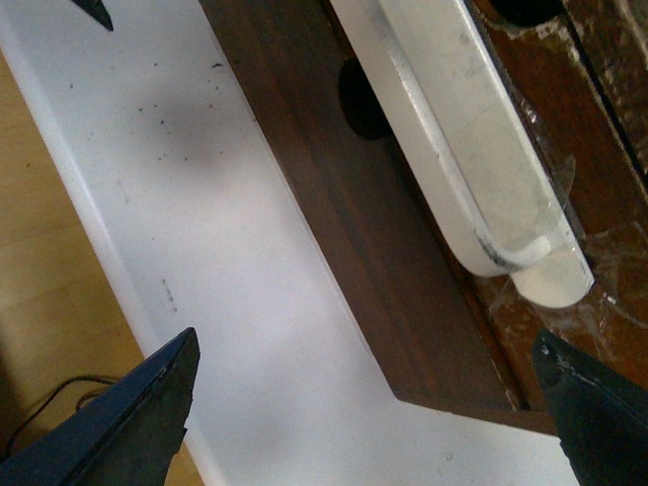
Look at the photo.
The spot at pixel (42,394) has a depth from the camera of 84.6 centimetres.
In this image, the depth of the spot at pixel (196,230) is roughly 26.1 centimetres.
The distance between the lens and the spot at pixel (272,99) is 26.0 centimetres.
